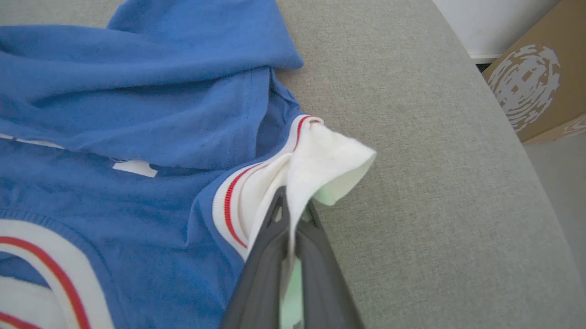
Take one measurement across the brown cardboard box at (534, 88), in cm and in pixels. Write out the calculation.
True size ≈ 29.7 cm
Opposite edges: (534, 25), (534, 143)
Apparent size = 143 - 25 = 118 px
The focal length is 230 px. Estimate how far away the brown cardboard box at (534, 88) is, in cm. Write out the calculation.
Depth = focal length * true size / apparent size = 230 * 29.7 / 118 = 57.9 cm
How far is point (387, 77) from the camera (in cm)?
20.9
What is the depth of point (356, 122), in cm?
18.7
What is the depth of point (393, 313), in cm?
14.5
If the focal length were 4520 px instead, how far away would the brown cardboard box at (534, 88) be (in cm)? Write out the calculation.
Depth = focal length * true size / apparent size = 4520 * 29.7 / 118 = 1137.7 cm
